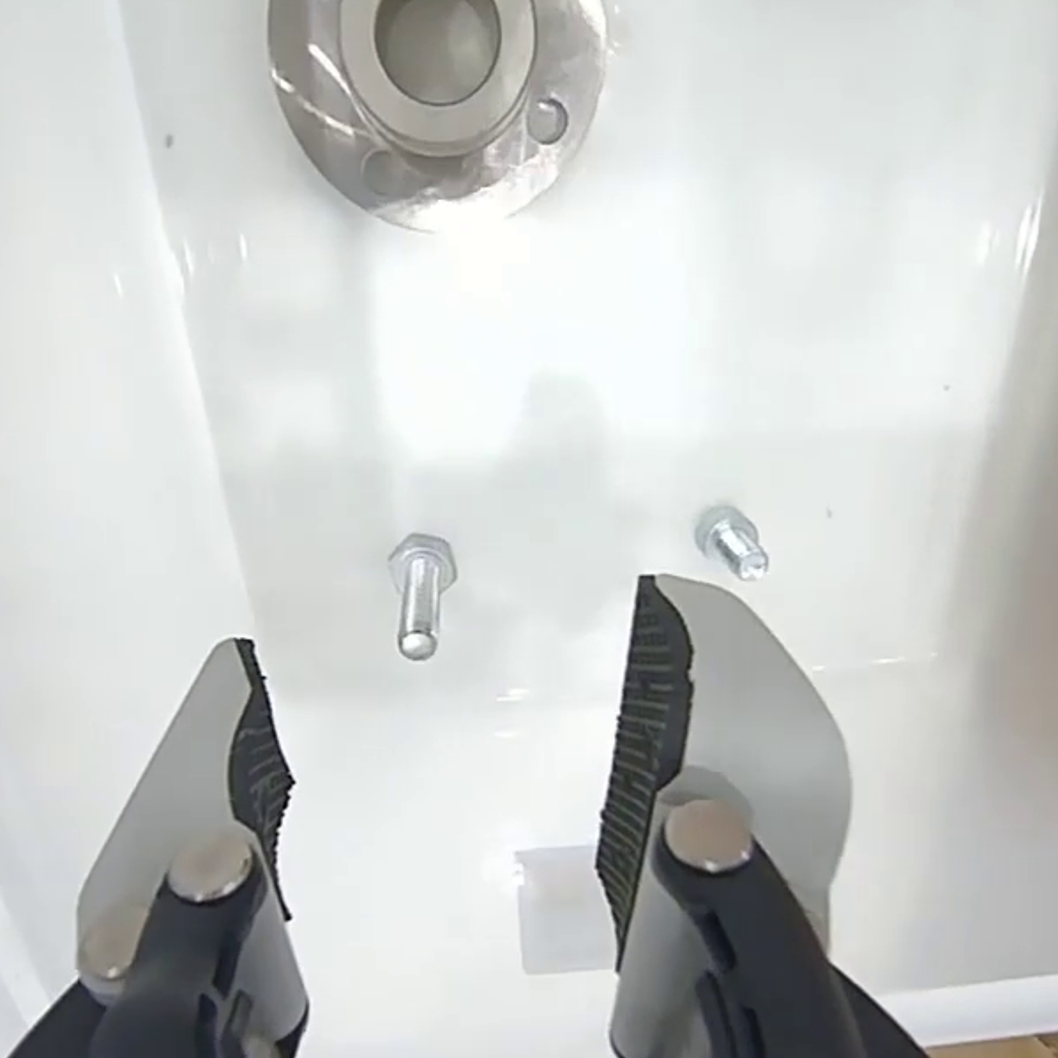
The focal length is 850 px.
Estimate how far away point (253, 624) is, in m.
0.199
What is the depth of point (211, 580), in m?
0.193
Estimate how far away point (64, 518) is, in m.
0.184
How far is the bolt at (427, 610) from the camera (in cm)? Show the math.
Real size ≈ 2.8 cm
Edges: (419, 533), (432, 654)
Apparent size = sqrt((432 - 419)^2 + (654 - 533)^2) = 122 px
Distance = focal length * real size / apparent size = 850 * 2.8 / 122 = 19.5 cm
